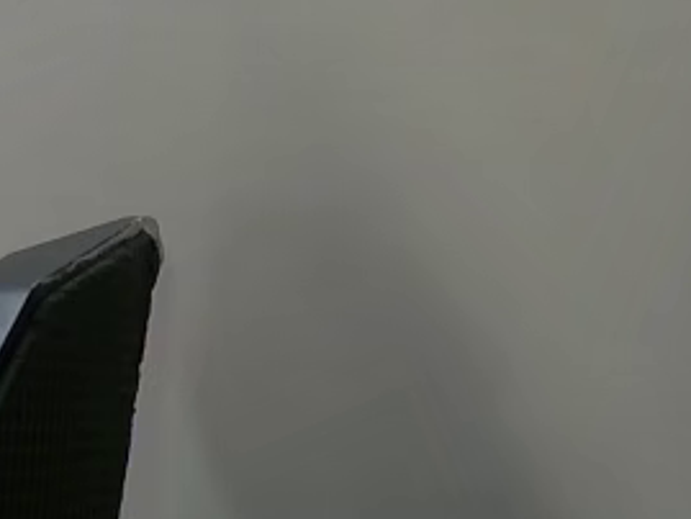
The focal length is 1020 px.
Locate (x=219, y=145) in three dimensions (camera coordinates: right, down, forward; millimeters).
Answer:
(-14, -13, 110)

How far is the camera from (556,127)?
10.8cm

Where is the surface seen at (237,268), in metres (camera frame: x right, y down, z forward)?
(-0.011, 0.001, 0.108)

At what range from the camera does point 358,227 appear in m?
0.108

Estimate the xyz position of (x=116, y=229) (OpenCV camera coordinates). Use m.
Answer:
(-0.020, -0.003, 0.092)

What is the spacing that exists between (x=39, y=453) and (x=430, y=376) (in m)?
0.043

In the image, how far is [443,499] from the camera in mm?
100

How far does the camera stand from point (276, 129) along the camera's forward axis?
111mm

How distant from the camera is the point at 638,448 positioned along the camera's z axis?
9.9cm

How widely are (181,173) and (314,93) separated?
1.7 cm

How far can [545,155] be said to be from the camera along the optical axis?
0.108m

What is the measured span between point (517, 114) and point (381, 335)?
28 mm

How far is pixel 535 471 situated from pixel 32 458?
49 millimetres

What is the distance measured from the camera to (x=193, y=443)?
10.4cm

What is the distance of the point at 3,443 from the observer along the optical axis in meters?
0.068

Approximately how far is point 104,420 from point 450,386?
0.114 ft

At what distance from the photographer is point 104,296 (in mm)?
86
